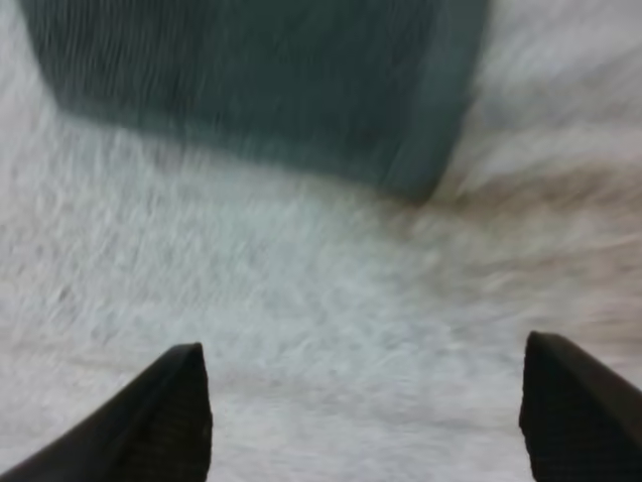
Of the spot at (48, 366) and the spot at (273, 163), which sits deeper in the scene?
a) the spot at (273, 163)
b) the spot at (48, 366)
b
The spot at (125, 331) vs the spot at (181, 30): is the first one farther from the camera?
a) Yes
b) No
a
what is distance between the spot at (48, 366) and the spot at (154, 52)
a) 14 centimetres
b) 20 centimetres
a
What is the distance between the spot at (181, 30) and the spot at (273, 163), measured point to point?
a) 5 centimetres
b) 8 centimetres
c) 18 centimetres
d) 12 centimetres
a
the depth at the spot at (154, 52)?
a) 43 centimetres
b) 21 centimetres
b
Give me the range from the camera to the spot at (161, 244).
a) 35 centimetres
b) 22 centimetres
b
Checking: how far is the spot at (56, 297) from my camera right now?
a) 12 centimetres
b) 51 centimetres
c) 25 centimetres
c
